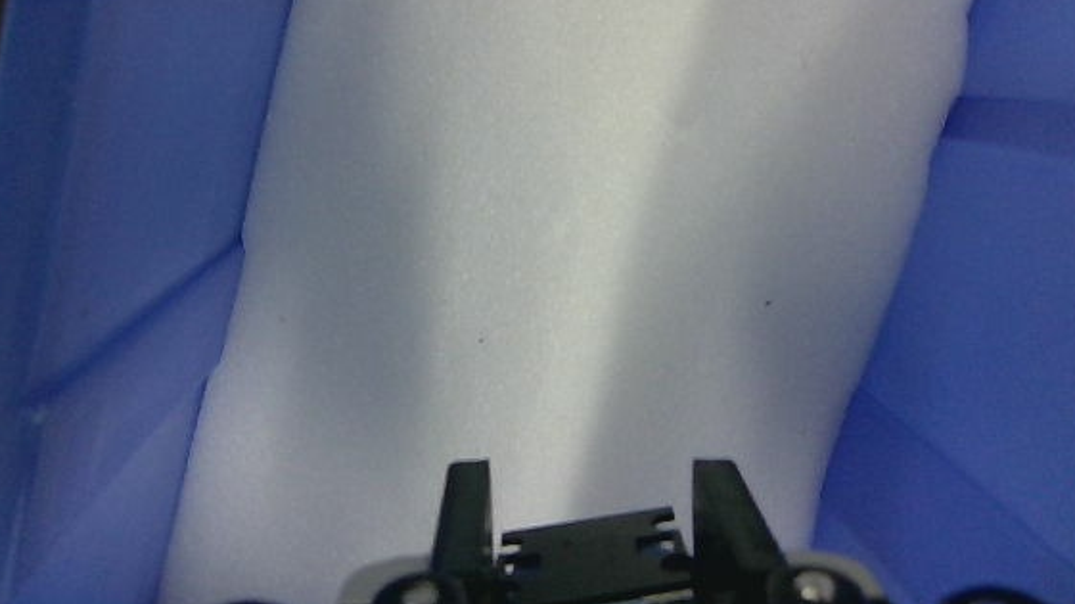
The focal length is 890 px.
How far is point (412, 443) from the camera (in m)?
0.241
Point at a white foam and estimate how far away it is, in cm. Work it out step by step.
Pixel: (625, 52)
Edges: (257, 171), (878, 317)
Apparent span = sqrt((878 - 257)**2 + (317 - 171)**2) = 638 px
Physical span ~ 17.1 cm
Distance = focal length * physical span / apparent span = 890 * 17.1 / 638 = 23.9 cm
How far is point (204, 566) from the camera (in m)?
0.240
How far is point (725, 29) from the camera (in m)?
0.230
